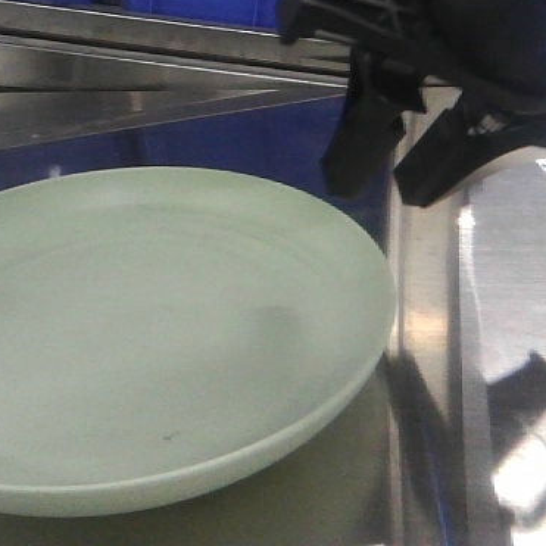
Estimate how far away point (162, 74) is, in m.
0.650
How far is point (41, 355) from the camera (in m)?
0.292
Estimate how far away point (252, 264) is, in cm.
36.0
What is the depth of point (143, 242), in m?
0.383
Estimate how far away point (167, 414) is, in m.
0.261
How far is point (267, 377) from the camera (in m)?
0.278
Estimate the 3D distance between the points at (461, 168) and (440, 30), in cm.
7.5
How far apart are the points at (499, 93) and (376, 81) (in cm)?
4.2
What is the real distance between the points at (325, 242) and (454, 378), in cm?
9.2
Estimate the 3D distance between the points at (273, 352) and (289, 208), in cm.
9.8
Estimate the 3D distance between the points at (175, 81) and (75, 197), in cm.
28.2
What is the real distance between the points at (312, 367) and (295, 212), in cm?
10.4
